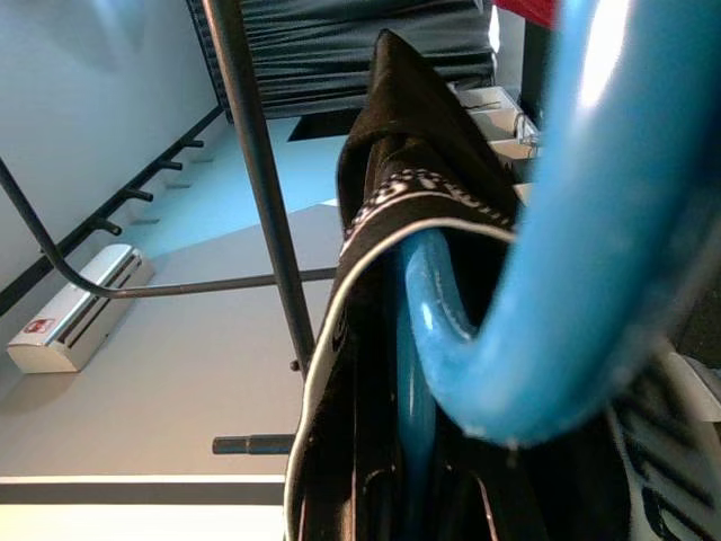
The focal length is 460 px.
> the depth at the spot at (393, 522)? Roughly is fine. Reply in plain English.
The depth of the spot at (393, 522) is 7cm.
> What's the z-distance of the blue hook @ (531, 225) from the camera? Roughly is fine. Reply in plain English.
By my estimate, the blue hook @ (531, 225) is 6cm from the camera.
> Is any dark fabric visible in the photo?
Yes, dark fabric is visible in the photo.
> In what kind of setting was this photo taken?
An indoor room
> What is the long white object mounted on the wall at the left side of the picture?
An air conditioner
> Give me the depth of the spot at (463, 369). Roughly is fine. Reply in plain English.
The spot at (463, 369) has a depth from the camera of 7cm.
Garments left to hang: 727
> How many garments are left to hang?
There are 727 garments left to hang.
